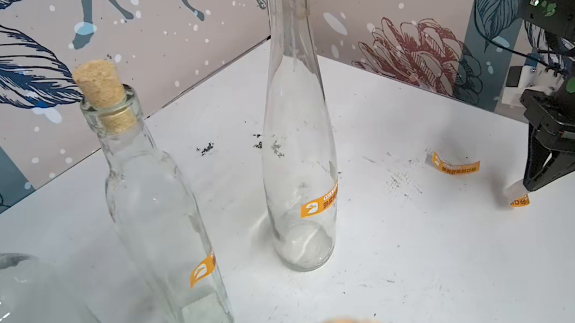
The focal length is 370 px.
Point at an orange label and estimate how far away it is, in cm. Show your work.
Pixel: (316, 207)
Edge pixels: (301, 215), (336, 193)
Size in the image = sqrt((336 - 301)^2 + (215 - 193)^2) = 41 px
Actual size: about 4.1 cm
Distance from the camera = focal length * actual size / size in the image = 370 * 4.1 / 41 = 37.0 cm
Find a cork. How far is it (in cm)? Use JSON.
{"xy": [97, 78], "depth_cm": 19.9}
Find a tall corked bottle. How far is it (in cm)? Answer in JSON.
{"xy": [298, 127], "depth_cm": 31.1}
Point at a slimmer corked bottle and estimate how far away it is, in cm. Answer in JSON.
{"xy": [152, 202], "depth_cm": 24.5}
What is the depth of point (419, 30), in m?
0.708
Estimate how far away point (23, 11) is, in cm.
46.6
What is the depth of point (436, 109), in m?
0.656
